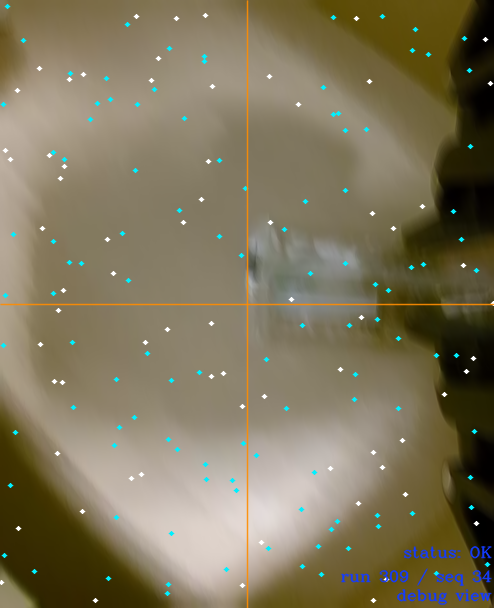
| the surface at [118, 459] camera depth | 182 mm |
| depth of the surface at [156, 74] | 188 mm |
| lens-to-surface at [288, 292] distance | 166 mm |
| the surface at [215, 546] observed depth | 176 mm |
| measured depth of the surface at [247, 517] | 175 mm |
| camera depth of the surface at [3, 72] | 198 mm |
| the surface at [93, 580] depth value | 182 mm |
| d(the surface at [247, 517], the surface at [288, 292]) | 88 mm |
